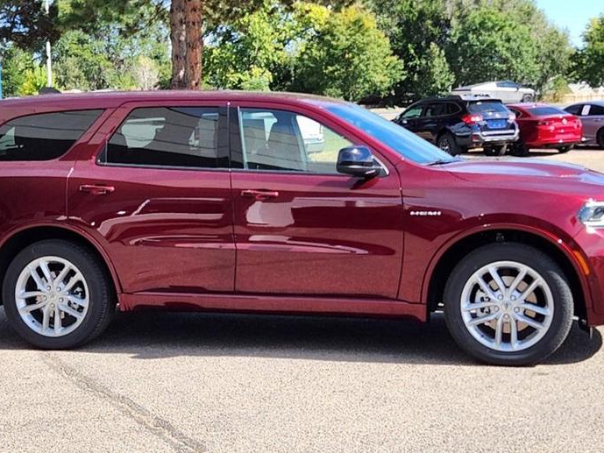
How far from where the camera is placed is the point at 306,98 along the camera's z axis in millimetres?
5914

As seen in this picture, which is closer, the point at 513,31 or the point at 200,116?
the point at 200,116

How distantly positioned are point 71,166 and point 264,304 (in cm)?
161

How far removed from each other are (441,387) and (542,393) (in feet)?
1.80

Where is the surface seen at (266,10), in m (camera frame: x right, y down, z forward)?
(-1.05, -6.45, 26.23)

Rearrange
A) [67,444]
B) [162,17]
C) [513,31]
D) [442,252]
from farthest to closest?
[513,31] > [162,17] > [442,252] > [67,444]

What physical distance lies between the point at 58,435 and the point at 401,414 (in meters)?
1.74

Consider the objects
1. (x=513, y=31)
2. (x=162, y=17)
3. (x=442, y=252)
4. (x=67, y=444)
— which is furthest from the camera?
(x=513, y=31)

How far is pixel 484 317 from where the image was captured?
5.40 metres

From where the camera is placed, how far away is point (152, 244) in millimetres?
5739

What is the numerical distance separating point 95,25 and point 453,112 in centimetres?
1046

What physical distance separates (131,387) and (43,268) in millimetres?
1257

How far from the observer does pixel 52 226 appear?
5.87 metres

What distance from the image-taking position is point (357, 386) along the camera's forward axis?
5074mm

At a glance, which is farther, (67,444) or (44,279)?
(44,279)

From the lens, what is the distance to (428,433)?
4.32 m

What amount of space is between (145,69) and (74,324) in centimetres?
7034

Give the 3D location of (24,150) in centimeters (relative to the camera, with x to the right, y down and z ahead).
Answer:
(-193, -53, 607)

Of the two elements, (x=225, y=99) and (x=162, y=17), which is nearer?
(x=225, y=99)

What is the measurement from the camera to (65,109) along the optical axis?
19.9 feet

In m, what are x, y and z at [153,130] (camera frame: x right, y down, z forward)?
(-1.00, -0.65, 5.90)

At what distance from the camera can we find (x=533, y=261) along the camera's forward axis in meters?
5.29

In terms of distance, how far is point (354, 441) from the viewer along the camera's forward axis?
4.23 meters
